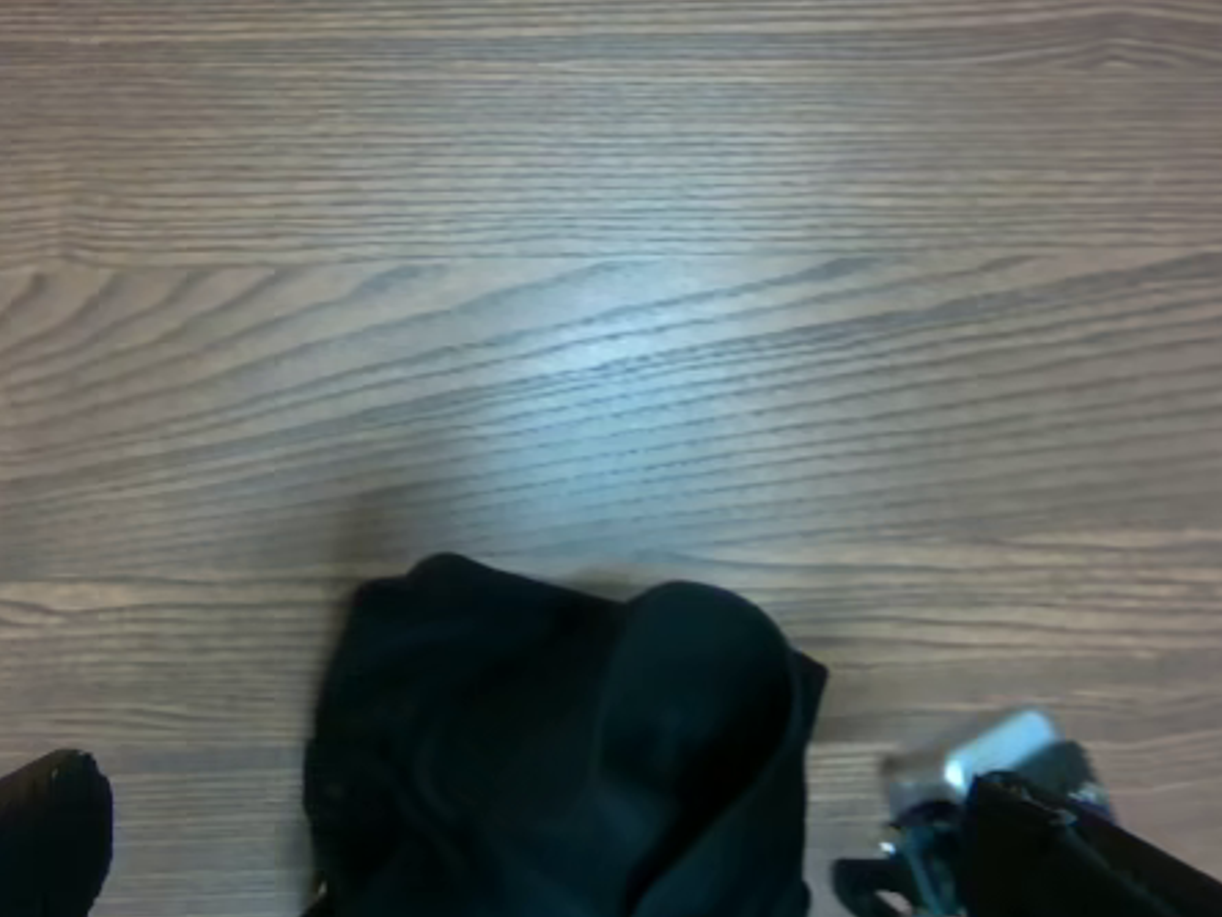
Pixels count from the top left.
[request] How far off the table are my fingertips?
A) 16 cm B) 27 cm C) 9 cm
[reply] B)
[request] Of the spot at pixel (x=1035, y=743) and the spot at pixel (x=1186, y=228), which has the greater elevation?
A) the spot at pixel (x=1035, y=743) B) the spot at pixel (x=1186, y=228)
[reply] A)
